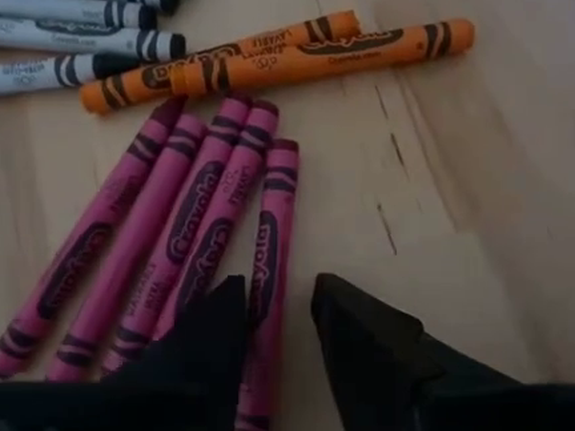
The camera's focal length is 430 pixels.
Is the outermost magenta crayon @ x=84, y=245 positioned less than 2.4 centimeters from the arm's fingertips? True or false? false
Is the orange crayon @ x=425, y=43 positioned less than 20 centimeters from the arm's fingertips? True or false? true
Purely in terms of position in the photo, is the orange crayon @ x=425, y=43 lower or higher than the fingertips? higher
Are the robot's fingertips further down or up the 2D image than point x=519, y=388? up
